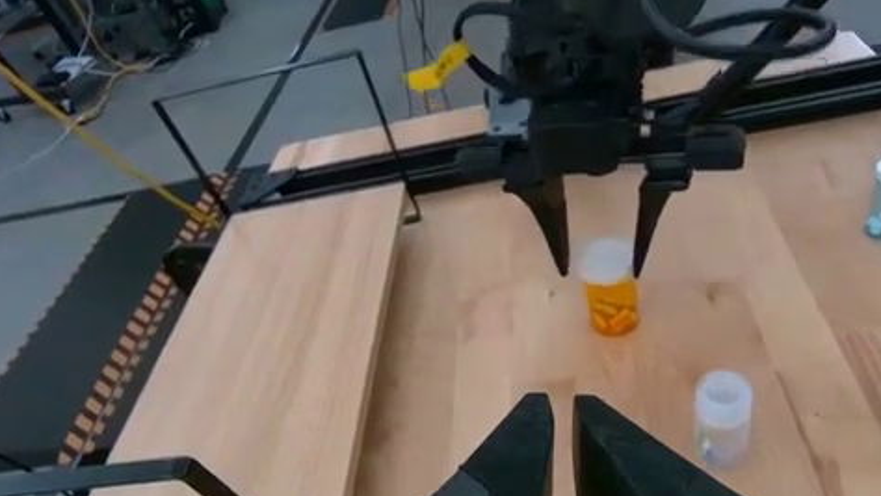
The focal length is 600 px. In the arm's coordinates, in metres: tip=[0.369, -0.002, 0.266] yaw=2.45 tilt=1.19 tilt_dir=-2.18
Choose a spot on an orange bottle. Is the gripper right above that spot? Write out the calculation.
Orange bottle: at (610, 296)
Spot straight below the gripper: below the picture
Error right in the picture ≈ 0.026 m
Error up in the picture ≈ 0.271 m
Picture right, in the arm's axes = (cos(yaw), sin(yaw)) = (cos(2.45), sin(2.45)) = (-0.770, 0.638)
Picture up, in the arm's axes = (-sin(yaw), cos(yaw)) = (-0.638, -0.770)
Move = error right × picture right + error up × picture up = 0.026 × (-0.770, 0.638) + 0.271 × (-0.638, -0.770) = (-0.193, -0.192) m
Goal = tip + move = (0.369, -0.002) + (-0.193, -0.192) = (0.176, -0.194) m
Distance to move = √((-0.193)² + (-0.192)²) = 0.272 m
Lined up (within 0.02 m)? 0.272 ≥ 0.02, so no
